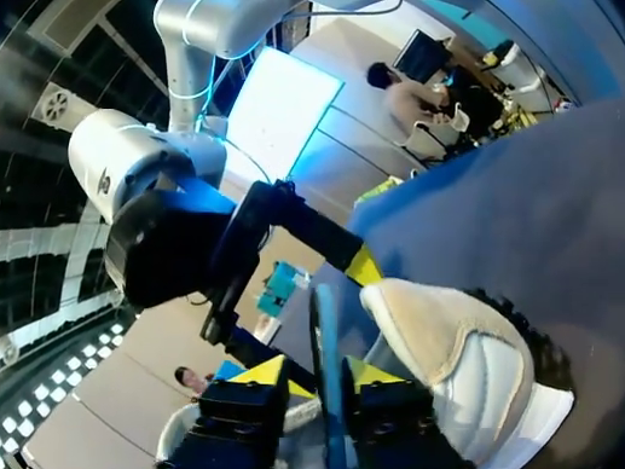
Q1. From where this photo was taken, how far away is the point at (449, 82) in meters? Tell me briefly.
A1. Seen from the camera, the point at (449, 82) lies at a depth of 1.65 m.

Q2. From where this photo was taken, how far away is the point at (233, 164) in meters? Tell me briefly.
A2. Seen from the camera, the point at (233, 164) lies at a depth of 2.03 m.

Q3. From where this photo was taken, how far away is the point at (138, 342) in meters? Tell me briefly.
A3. Seen from the camera, the point at (138, 342) lies at a depth of 1.94 m.

